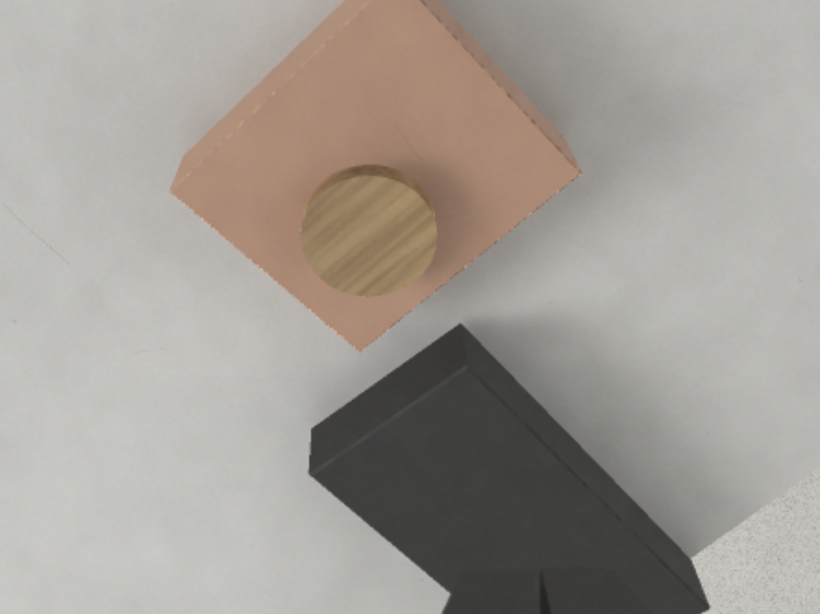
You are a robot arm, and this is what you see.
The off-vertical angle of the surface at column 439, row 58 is 90°.
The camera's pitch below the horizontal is 58°.
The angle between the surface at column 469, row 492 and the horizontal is 0°.
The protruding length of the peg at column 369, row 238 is 7 millimeters.
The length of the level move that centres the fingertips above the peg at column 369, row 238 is 46 millimeters.
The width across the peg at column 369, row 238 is 33 millimeters.
